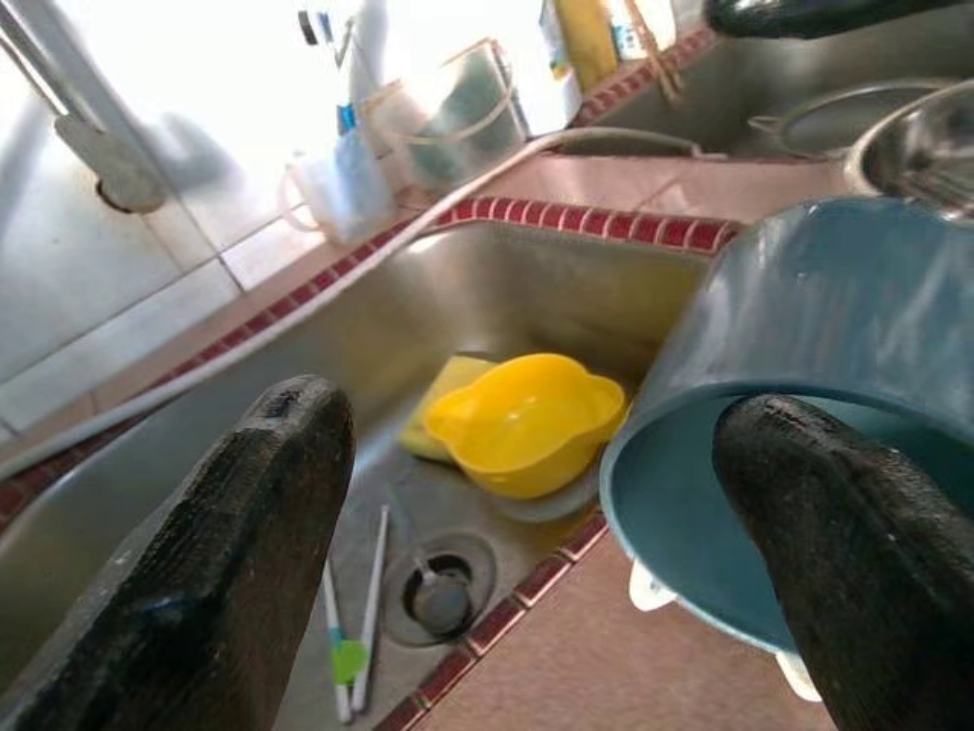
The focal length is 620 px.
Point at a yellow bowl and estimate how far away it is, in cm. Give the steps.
Location: (524, 421)
Edges: (468, 475), (582, 366)
Apparent span = √((582 − 468)² + (475 − 366)²) = 158 px
Actual span ≈ 10.6 cm
Distance from the camera = focal length × actual span ÷ apparent span = 620 × 10.6 ÷ 158 = 41.6 cm
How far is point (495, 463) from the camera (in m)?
0.41
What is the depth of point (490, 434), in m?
0.44
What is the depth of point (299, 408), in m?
0.09
